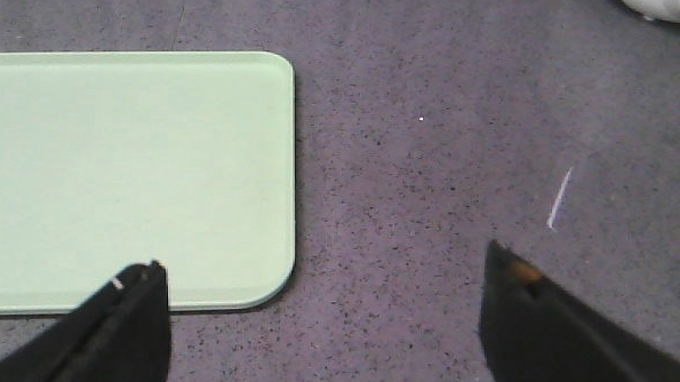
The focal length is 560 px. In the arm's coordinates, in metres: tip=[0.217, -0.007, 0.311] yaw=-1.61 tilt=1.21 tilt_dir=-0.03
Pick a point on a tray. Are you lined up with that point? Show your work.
Tray: at (109, 175)
Going straight down, the gripper lands: below the image
Offset right in the image ≈ -0.161 m
Offset up in the image ≈ 0.234 m
Image right, in the arm's axes = (cos(yaw), sin(yaw)) = (cos(-1.61), sin(-1.61)) = (-0.039, -0.999)
Image up, in the arm's axes = (-sin(yaw), cos(yaw)) = (0.999, -0.039)
Move = offset right · image right + offset up · image up = -0.161 · (-0.039, -0.999) + 0.234 · (0.999, -0.039) = (0.240, 0.152) m
Goal = tip + move = (0.217, -0.007) + (0.240, 0.152) = (0.457, 0.145) m
Length of the move = √(0.240² + 0.152²) = 0.284 m
Lined up (within 0.02 m)? 0.284 ≥ 0.02, so no
